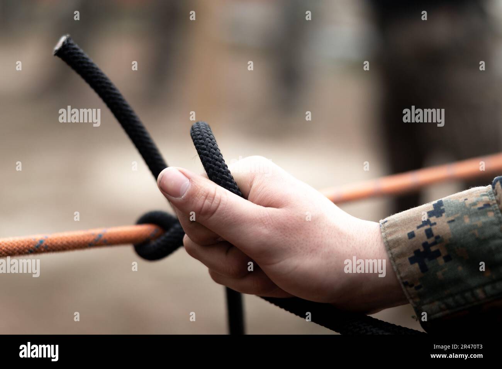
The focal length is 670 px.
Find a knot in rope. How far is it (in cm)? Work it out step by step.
Position in the image: (163, 239)
Edge pixels: (150, 259), (170, 214)
Span in the image = √((170 − 150)² + (259 − 214)²) = 49 px
Real span ≈ 2.7 cm
Distance = focal length × real span / span in the image = 670 × 2.7 / 49 = 36.9 cm
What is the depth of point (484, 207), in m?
0.272
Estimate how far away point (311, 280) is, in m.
0.280
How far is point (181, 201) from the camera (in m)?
0.278
